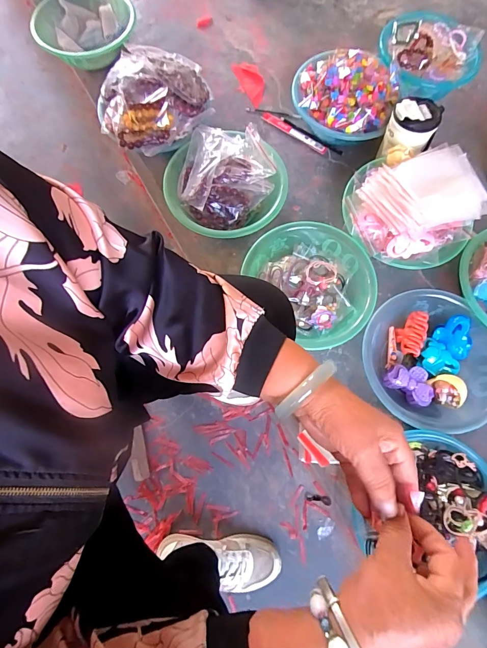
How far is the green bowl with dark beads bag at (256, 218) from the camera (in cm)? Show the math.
Opposite edges: (162, 189), (288, 189)
Physical size: about 25.3 cm
Size in the image = 288 - 162 = 126 px
Focal length: about 340 px
Distance from the camera = focal length * physical size / size in the image = 340 * 25.3 / 126 = 68.3 cm
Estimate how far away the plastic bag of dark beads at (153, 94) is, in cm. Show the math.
Opposite edges: (97, 100), (211, 100)
Physical size: about 23.2 cm
Size in the image = 211 - 97 = 114 px
Distance from the camera = focal length * physical size / size in the image = 340 * 23.2 / 114 = 69.2 cm
